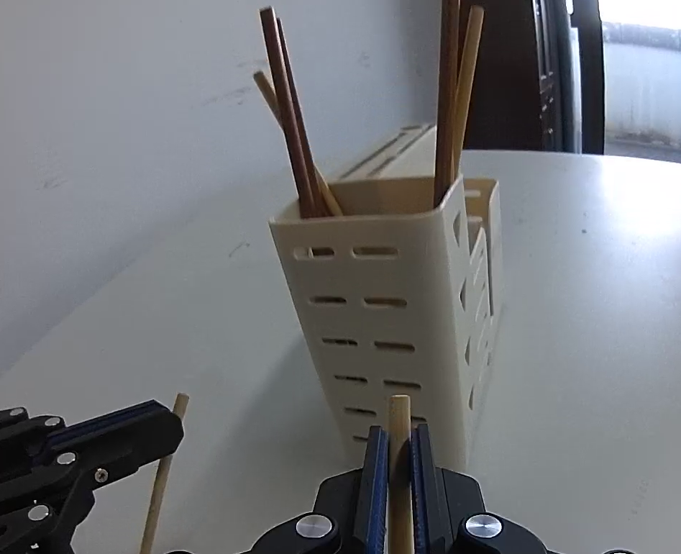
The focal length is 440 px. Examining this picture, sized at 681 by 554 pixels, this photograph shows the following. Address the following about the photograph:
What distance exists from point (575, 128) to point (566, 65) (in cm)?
46.7

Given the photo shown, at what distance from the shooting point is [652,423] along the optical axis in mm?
218

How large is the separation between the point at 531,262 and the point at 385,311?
285mm

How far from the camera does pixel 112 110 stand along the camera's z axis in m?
0.70

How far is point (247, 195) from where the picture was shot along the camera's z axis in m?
0.87

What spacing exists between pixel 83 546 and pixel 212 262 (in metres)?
0.42

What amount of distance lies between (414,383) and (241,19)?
1028 millimetres

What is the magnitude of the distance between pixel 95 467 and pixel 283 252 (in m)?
0.12

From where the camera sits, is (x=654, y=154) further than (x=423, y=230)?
Yes

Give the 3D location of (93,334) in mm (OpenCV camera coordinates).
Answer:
(-319, 62, 499)

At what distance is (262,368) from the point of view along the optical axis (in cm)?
36.4

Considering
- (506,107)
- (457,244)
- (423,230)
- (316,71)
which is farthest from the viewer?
(506,107)

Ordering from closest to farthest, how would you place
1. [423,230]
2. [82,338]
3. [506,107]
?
[423,230] < [82,338] < [506,107]

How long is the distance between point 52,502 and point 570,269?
0.44 metres

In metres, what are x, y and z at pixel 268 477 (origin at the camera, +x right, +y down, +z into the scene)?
(-0.049, 0.125, 0.260)

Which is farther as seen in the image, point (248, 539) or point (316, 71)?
point (316, 71)

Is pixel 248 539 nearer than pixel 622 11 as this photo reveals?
Yes

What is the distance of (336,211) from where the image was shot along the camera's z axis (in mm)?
222

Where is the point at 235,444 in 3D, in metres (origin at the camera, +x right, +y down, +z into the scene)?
(-0.077, 0.115, 0.293)

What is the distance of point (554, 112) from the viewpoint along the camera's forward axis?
224.1 centimetres

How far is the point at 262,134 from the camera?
1.05m

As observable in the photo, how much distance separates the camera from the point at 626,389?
0.25 m

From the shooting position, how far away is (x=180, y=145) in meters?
0.85
